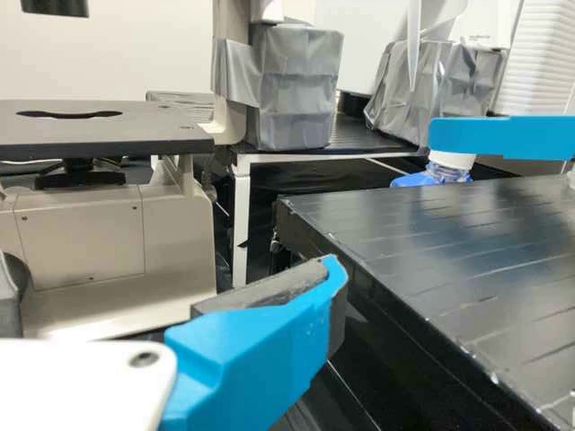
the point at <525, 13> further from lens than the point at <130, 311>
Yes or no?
Yes

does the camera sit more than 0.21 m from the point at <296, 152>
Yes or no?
Yes

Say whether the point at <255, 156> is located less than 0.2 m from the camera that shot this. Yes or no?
No

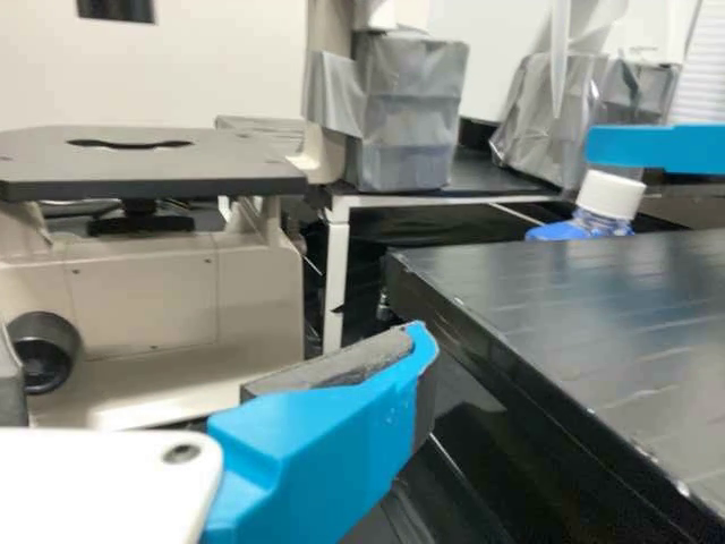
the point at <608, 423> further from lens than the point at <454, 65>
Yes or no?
No

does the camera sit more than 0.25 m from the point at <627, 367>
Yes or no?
No

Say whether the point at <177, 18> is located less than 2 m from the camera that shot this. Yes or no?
Yes

